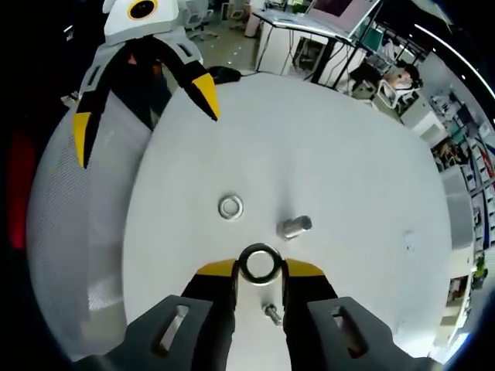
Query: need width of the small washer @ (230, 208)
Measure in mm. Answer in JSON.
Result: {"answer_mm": 36}
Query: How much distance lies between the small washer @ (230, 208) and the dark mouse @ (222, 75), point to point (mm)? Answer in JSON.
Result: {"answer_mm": 319}
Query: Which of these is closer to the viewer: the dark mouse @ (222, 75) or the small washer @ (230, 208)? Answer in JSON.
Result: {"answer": "small washer"}
